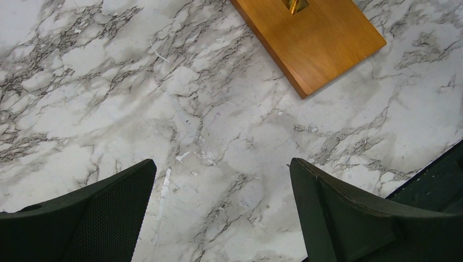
Question: How close are the fingertips to the marble, distance-wise?
Answer: I'd put it at 0.208 meters.

